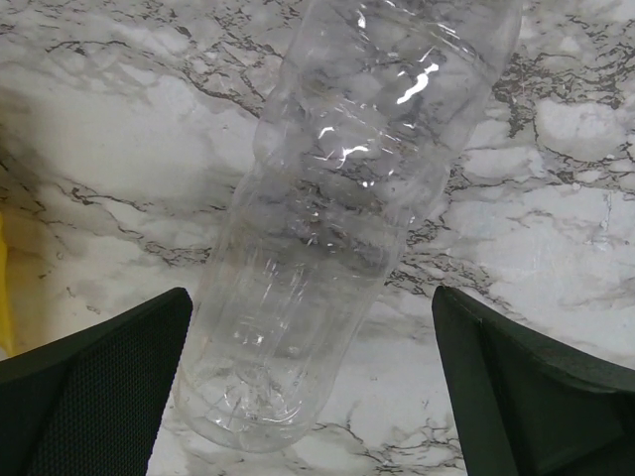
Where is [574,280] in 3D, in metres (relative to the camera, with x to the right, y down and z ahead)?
(0.119, 0.020, 0.194)

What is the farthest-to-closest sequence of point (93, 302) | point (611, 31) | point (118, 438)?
1. point (93, 302)
2. point (611, 31)
3. point (118, 438)

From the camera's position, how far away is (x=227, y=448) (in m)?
0.23

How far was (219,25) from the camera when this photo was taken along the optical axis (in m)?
0.16

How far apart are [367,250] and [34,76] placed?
149mm

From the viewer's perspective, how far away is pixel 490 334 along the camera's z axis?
99mm

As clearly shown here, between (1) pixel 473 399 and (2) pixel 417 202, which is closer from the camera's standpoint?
(1) pixel 473 399

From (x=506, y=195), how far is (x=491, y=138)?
0.085ft

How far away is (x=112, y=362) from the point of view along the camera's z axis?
9.6 cm

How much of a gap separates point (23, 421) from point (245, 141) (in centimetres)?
12.8

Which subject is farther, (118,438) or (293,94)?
(293,94)

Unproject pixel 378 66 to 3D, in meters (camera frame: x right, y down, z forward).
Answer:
(0.024, -0.066, 0.166)

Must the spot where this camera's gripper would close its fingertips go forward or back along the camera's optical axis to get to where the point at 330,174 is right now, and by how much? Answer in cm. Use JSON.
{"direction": "forward", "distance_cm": 3.0}

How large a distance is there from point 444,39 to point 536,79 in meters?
0.04

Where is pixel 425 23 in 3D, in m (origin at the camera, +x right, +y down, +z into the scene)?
(0.041, -0.081, 0.161)

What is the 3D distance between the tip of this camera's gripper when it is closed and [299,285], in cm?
4.7

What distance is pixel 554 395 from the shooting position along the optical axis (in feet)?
0.23

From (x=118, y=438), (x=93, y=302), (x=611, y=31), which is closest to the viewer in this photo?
(x=118, y=438)

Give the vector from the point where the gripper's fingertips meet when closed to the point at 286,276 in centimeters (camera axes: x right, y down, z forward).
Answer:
(-1.2, -0.3, 4.5)

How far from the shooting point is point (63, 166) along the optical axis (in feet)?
0.59

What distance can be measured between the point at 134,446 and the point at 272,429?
126 millimetres

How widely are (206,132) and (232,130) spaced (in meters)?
0.01

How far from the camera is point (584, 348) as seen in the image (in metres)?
0.21

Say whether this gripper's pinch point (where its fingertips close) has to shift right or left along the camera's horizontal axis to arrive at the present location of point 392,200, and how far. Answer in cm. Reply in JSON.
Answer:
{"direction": "right", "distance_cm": 3.4}

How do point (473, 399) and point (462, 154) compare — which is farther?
point (462, 154)

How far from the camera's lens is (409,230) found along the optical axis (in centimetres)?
18.7

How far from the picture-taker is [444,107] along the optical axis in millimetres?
171
